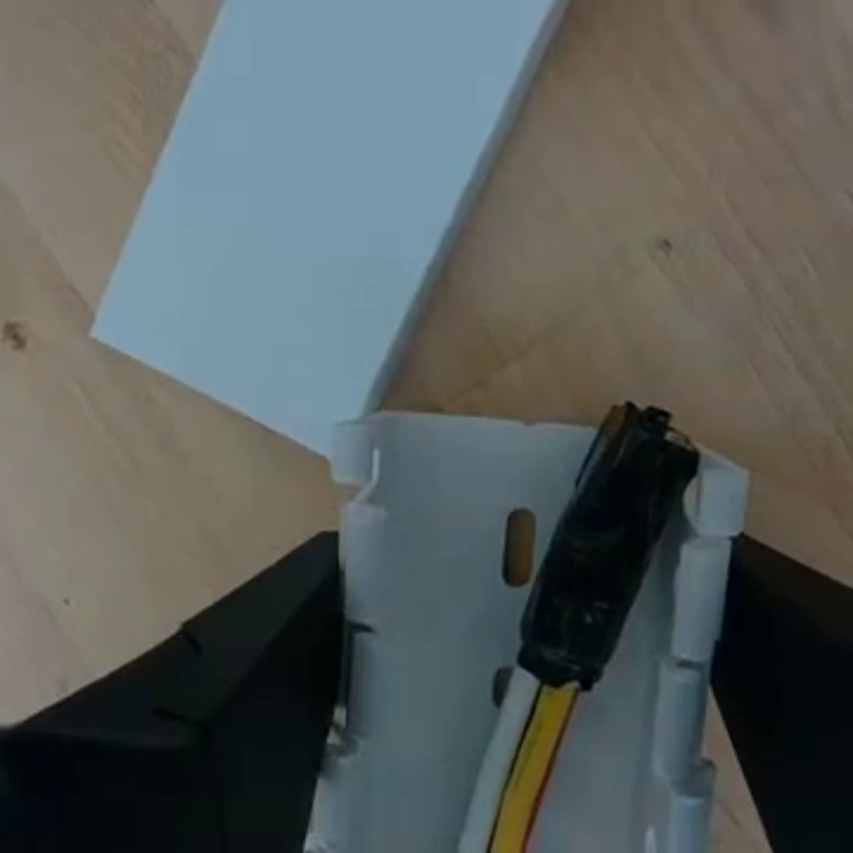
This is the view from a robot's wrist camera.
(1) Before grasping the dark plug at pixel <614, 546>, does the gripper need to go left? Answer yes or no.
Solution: no
